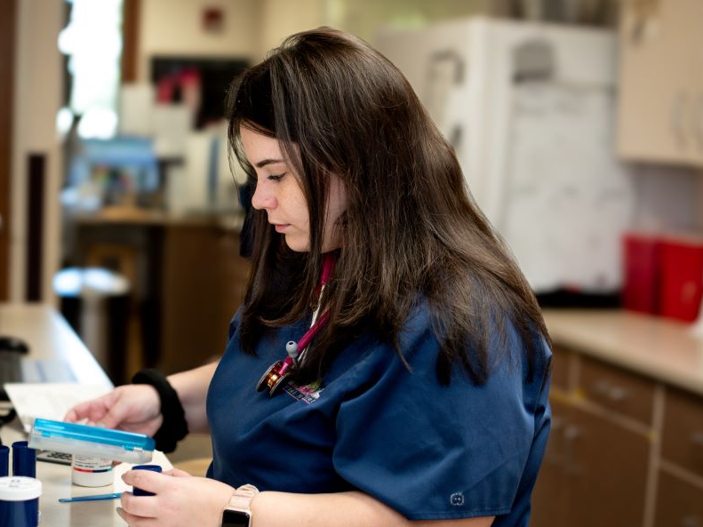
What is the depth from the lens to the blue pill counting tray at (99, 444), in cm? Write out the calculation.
Opposite edges: (30, 431), (154, 451)
Physical span across the view ~ 16.9 cm
Span in the image = sqrt((154 - 30)**2 + (451 - 431)**2) = 126 px
Focal length ~ 1080 px
Distance = focal length * physical span / span in the image = 1080 * 16.9 / 126 = 144.9 cm
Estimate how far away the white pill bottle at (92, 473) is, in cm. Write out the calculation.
Opposite edges: (71, 473), (113, 473)
Physical span across the view ~ 6.2 cm
Span in the image = 113 - 71 = 42 px
Distance = focal length * physical span / span in the image = 1080 * 6.2 / 42 = 159.4 cm
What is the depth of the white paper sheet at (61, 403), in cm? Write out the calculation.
Opposite edges: (20, 424), (111, 389)
Physical span across the view ~ 17.9 cm
Span in the image = sqrt((111 - 20)**2 + (424 - 389)**2) = 97 px
Distance = focal length * physical span / span in the image = 1080 * 17.9 / 97 = 199.3 cm
